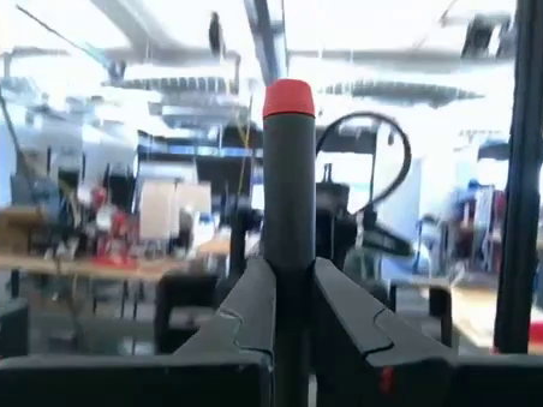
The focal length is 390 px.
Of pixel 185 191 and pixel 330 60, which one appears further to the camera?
pixel 330 60

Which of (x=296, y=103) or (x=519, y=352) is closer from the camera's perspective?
(x=296, y=103)

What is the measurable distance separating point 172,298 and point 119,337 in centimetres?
214.1

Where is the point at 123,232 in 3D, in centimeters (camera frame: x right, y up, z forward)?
(-81.2, -15.8, 210.1)

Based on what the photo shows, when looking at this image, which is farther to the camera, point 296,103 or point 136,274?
point 136,274

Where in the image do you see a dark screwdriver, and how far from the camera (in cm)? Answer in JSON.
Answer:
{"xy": [288, 171], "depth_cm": 10.1}

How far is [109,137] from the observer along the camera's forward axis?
5209mm

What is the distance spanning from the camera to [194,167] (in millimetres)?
5261

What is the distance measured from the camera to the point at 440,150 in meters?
5.163

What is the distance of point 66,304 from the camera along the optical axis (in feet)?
7.815

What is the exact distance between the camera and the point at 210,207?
2.547 meters

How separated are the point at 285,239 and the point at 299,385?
36 millimetres

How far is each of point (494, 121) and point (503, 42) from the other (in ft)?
4.035

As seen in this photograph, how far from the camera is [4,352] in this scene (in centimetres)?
30.9

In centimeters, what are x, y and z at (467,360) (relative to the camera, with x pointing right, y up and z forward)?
(1.9, -1.5, 3.7)

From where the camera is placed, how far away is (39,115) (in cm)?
499.5

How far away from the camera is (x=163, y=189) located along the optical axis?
214.0cm

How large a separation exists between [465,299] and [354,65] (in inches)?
114.17
